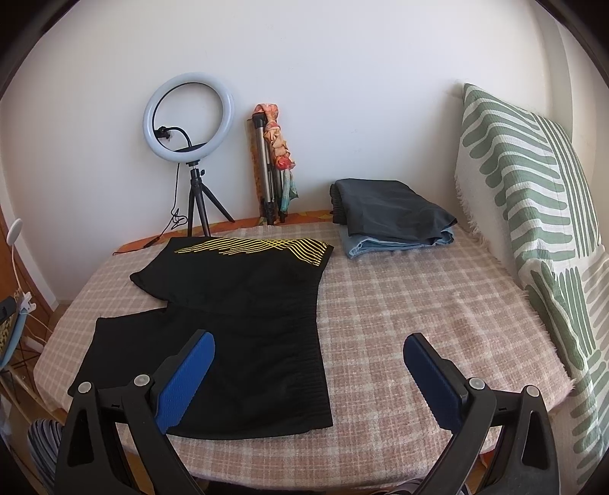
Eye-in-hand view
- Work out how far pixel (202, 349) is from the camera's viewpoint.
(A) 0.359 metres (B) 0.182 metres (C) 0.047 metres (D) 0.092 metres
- D
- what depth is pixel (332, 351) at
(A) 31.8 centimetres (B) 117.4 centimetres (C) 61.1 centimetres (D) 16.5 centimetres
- A
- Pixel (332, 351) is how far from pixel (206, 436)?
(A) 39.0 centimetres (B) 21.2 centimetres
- B
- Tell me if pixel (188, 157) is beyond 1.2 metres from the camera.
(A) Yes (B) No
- B
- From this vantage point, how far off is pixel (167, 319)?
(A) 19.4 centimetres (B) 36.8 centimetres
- B
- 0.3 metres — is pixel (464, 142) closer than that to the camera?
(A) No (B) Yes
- A
